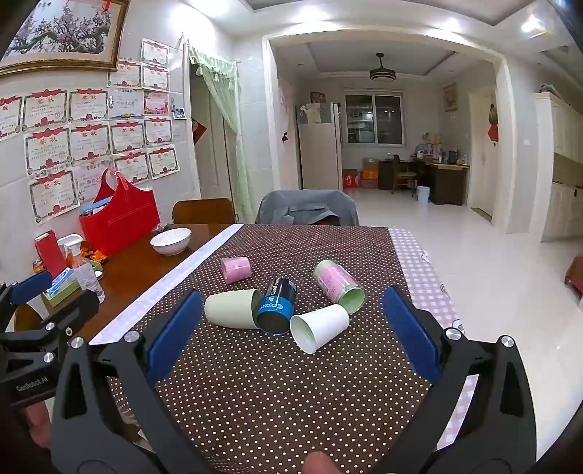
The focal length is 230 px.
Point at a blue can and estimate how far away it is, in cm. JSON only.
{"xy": [276, 305], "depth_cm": 38.1}
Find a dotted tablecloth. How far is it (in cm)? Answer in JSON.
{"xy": [273, 383], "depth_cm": 28.7}
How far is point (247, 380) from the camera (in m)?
0.292
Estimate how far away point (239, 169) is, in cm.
247.9
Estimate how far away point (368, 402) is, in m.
0.234
